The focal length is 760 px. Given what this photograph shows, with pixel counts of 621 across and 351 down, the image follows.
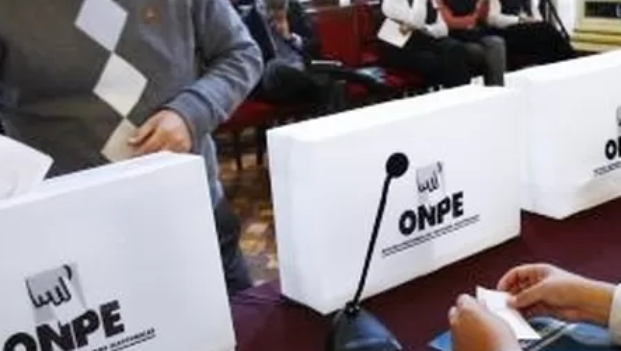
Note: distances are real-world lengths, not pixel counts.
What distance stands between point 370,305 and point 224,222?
0.36 m

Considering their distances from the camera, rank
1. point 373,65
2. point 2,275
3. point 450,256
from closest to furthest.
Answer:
point 2,275 → point 450,256 → point 373,65

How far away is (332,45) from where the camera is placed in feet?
15.3

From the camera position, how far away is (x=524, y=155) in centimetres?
129

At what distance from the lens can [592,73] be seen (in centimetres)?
125

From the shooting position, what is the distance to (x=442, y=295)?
1.07 m

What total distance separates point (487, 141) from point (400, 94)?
11.5ft

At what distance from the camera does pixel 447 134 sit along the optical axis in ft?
3.58

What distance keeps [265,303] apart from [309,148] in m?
0.27

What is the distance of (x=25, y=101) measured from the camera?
124 cm

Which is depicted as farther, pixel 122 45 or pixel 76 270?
pixel 122 45

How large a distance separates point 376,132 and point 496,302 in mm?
277

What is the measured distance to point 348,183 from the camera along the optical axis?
1010 mm

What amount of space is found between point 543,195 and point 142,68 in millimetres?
704

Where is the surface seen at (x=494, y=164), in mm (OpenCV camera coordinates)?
(288, -16, 1165)

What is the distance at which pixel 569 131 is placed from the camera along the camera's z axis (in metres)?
1.24

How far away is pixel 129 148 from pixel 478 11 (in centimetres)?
459

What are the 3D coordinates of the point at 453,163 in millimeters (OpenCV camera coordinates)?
(214, -18, 1113)

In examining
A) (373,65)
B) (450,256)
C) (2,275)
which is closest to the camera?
(2,275)

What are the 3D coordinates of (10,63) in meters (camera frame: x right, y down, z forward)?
(-0.45, -0.17, 1.21)

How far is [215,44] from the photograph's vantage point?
1.37m

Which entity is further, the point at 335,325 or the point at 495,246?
the point at 495,246

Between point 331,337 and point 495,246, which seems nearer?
point 331,337
